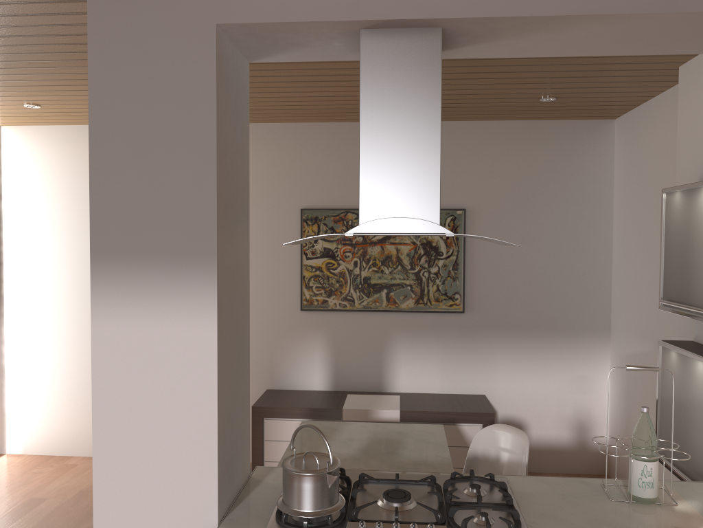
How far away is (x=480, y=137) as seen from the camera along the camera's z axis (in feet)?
15.3

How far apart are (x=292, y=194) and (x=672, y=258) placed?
9.15 feet

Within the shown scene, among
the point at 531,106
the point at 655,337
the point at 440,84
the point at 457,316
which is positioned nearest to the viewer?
the point at 440,84

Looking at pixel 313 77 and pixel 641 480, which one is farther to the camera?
pixel 313 77

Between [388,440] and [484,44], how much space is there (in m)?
2.00

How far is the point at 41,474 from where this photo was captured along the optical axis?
4618mm

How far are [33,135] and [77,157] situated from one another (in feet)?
1.34

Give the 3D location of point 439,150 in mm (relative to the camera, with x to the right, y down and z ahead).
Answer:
(266, -344, 1853)

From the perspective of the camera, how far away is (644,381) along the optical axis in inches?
157

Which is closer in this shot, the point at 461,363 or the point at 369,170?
the point at 369,170

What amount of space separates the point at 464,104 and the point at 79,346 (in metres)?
3.56

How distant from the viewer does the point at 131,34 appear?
1841 mm

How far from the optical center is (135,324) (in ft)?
6.15

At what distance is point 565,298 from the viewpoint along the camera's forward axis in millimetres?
4641

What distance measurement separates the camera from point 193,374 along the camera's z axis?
6.12 feet

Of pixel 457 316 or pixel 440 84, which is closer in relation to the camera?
pixel 440 84

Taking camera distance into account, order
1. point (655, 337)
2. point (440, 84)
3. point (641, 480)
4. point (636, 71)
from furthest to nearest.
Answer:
point (655, 337)
point (636, 71)
point (641, 480)
point (440, 84)

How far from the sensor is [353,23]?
1.81 meters

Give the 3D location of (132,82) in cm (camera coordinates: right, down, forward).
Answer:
(-66, -55, 185)

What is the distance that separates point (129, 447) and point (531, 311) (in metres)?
3.47

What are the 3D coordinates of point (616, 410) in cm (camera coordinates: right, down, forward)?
(195, 108, 448)

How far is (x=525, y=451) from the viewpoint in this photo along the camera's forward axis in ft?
9.48

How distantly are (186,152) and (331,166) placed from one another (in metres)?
2.96
